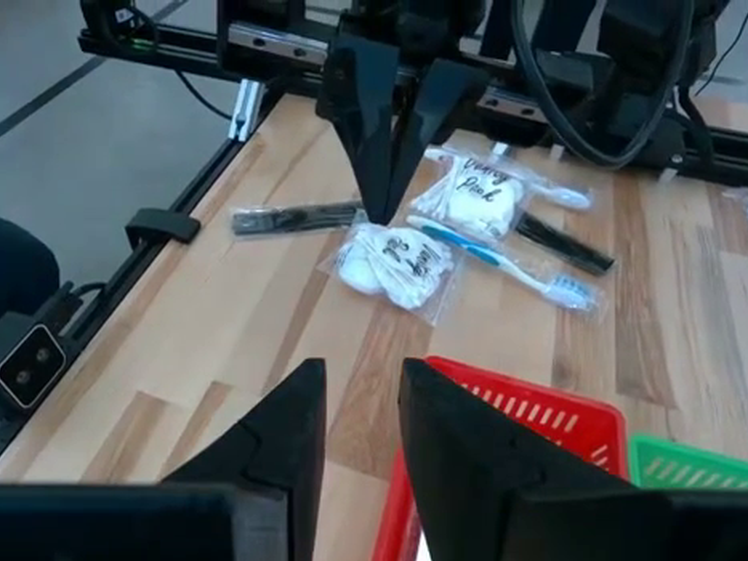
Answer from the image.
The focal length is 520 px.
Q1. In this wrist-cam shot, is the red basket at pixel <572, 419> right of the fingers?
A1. Yes

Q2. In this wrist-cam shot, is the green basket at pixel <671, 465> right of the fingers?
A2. Yes

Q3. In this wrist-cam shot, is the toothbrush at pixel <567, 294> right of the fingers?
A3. Yes

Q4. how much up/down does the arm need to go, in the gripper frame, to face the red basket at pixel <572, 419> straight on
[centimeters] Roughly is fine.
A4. Down 12 centimeters

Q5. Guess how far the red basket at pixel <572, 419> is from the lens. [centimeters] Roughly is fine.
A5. 30 centimeters

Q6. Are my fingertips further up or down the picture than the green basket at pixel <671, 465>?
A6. Up

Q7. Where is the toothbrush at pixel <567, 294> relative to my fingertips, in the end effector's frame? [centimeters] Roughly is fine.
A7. Right 19 centimeters, down 9 centimeters and forward 29 centimeters

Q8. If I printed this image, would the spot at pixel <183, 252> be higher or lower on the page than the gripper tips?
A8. Higher

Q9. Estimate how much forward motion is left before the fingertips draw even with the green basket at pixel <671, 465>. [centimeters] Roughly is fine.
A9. 13 centimeters

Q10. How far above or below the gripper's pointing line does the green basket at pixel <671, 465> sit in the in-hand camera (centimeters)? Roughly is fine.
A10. Down 13 centimeters

